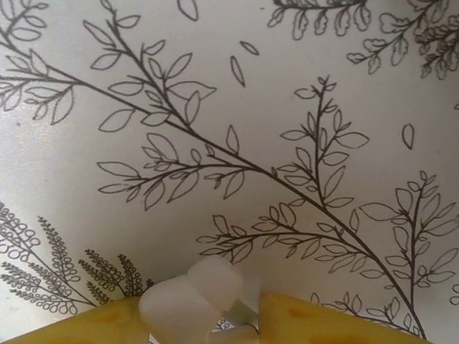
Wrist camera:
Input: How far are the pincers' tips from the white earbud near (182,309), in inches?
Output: 0.7
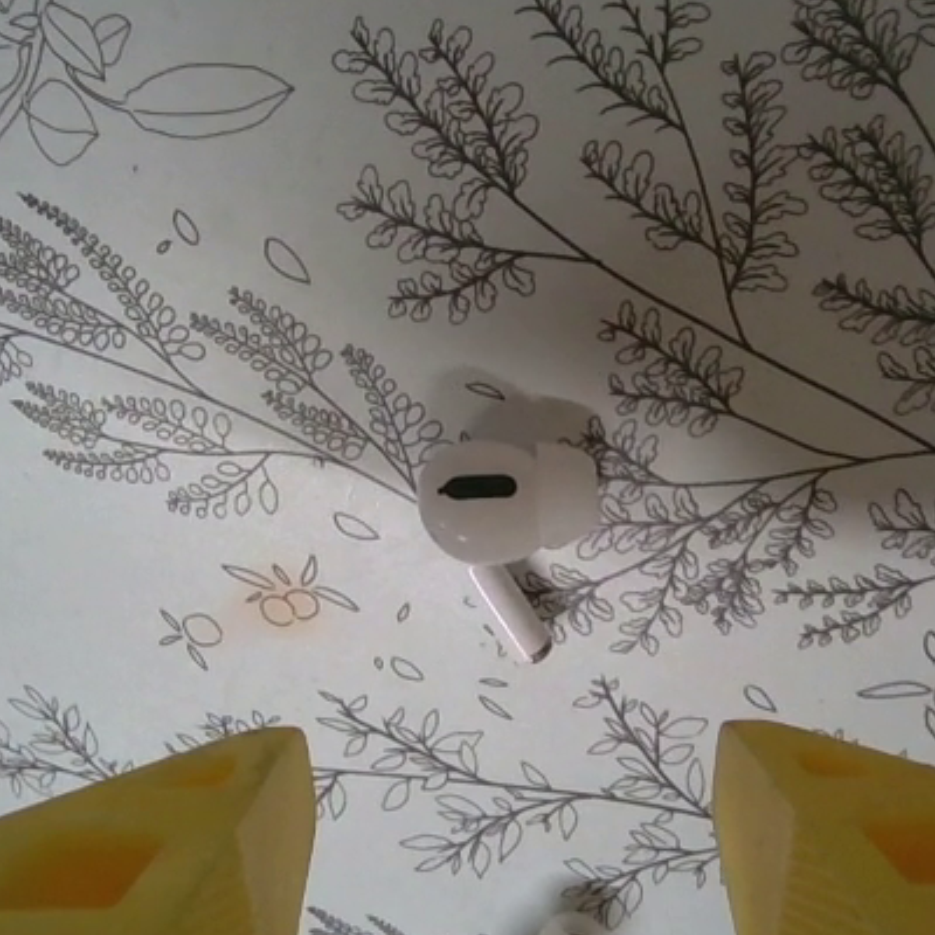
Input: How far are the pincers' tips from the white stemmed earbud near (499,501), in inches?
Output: 1.2
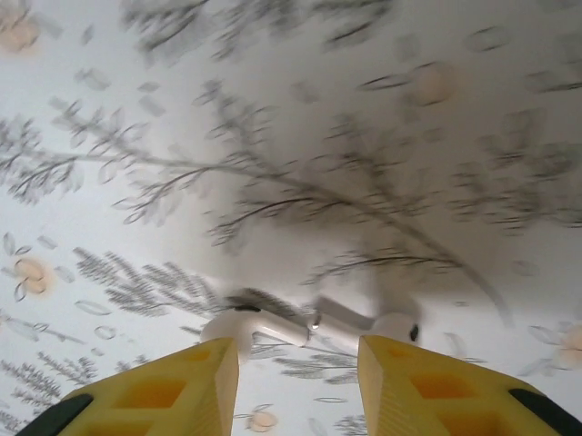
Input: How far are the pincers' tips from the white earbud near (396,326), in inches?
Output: 1.3
